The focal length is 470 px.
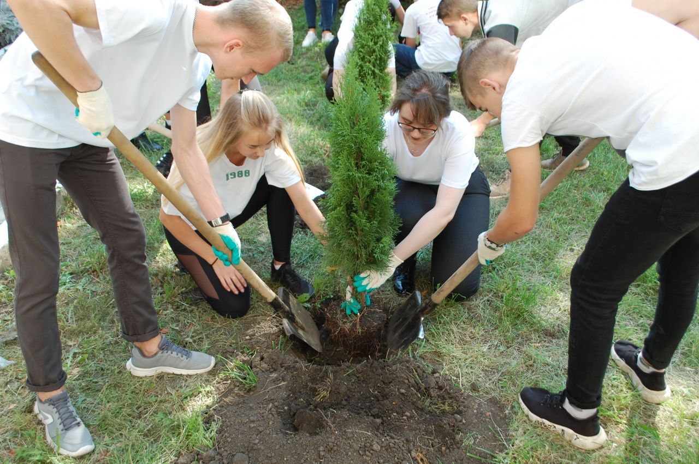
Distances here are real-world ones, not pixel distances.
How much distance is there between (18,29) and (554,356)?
6927mm

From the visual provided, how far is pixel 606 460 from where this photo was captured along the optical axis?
7.71ft

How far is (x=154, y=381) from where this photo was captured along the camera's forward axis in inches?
110

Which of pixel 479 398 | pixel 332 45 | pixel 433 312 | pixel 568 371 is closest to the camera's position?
pixel 568 371

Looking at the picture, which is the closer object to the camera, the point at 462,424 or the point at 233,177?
the point at 462,424

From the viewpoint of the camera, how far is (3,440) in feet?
8.07

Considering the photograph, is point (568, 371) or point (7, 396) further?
point (7, 396)

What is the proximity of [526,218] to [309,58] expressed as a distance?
7235mm

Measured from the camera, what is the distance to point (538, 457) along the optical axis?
2369 millimetres

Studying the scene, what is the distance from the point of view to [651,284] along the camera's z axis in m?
3.50

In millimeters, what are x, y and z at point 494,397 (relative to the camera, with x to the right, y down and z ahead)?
(826, 945, 2701)

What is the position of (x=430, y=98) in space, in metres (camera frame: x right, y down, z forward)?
(0.49, -0.80, 2.85)

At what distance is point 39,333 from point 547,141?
519 centimetres

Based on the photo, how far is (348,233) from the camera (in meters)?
2.58

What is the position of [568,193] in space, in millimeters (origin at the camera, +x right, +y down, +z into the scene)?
(2165, -384, 4695)

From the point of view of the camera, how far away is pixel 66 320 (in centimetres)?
326

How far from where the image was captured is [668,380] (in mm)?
2803

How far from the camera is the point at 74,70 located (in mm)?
1813

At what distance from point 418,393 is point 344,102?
164 centimetres

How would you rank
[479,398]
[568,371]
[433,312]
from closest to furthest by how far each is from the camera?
[568,371], [479,398], [433,312]

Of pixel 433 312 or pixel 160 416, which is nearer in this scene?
pixel 160 416

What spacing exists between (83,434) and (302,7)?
34.7 ft

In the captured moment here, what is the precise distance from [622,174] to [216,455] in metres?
4.66
